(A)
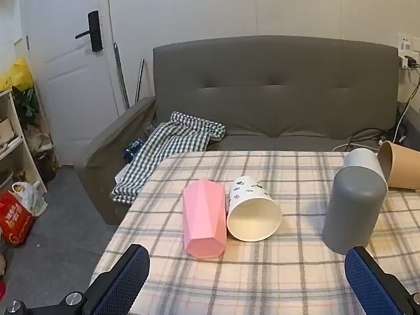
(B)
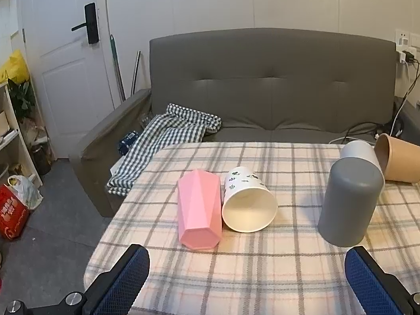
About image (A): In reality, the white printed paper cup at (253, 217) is seventy-one millimetres wide.
